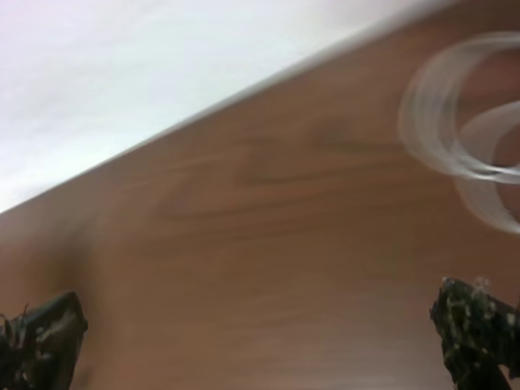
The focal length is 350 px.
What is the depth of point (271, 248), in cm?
35.6
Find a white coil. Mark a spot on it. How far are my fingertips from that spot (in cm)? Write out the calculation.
Where the fingertips would meet: at (248, 322), depth ≈ 9.5 cm
White coil: at (453, 150), depth ≈ 27.1 cm
Ahead = object depth - fingertip depth = 27.1 - 9.5 = 17.6 cm
Right of the fingertips ≈ 15.9 cm
Down from the fingertips ≈ -6.9 cm
Distance = √(ahead² + right² + down²) = √(17.6² + 15.9² + (-6.9)²) = 24.7 cm
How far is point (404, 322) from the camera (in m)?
0.272
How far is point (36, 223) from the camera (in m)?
0.687
